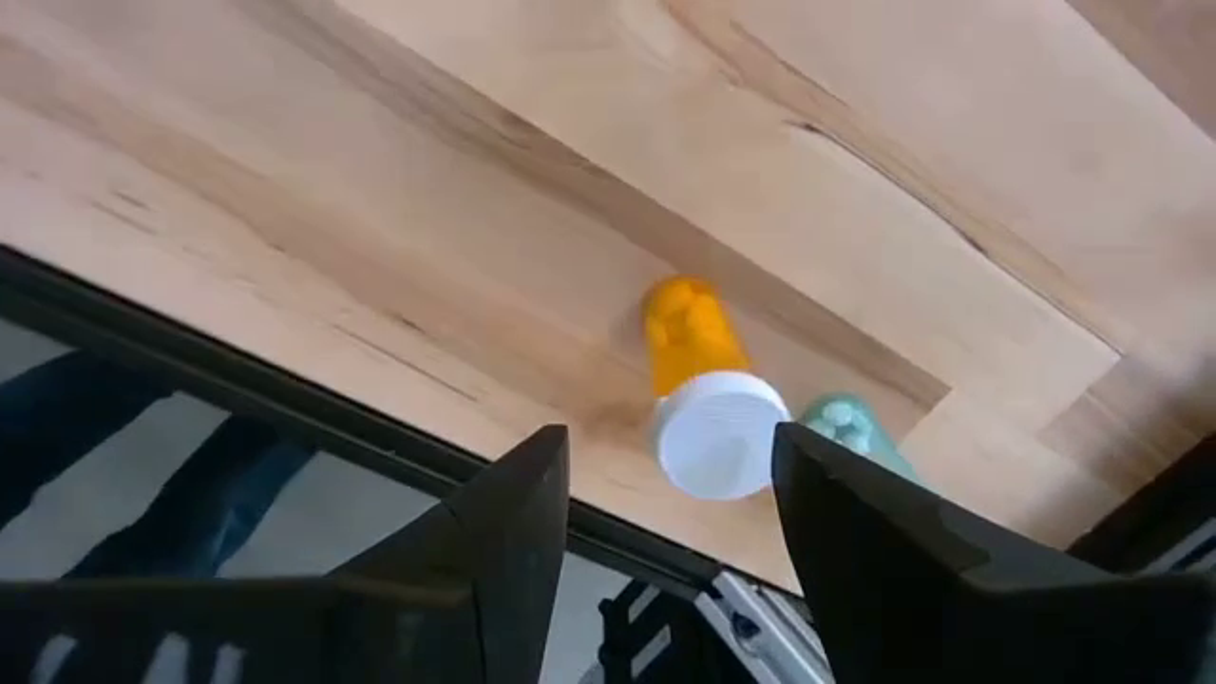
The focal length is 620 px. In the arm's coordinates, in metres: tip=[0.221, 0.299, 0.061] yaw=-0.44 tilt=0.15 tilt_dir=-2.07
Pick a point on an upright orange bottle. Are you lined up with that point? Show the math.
Upright orange bottle: pixel (707, 403)
Where the gripper would land: (677, 421)
Gap right in the image: about 0.006 m
Gap up in the image: about 0.004 m
Image right, in the arm's axes = (cos(yaw), sin(yaw)) = (cos(-0.44), sin(-0.44)) = (0.905, -0.426)
Image up, in the arm's axes = (-sin(yaw), cos(yaw)) = (0.426, 0.905)
Move = gap right * image right + gap up * image up = 0.006 * (0.905, -0.426) + 0.004 * (0.426, 0.905) = (0.007, 0.001) m
New position = tip + move = (0.221, 0.299) + (0.007, 0.001) = (0.228, 0.300) m
Length of the move = sqrt(0.007^2 + 0.001^2) = 0.007 m
Lined up (within 0.02 m)? 0.007 < 0.02, so yes
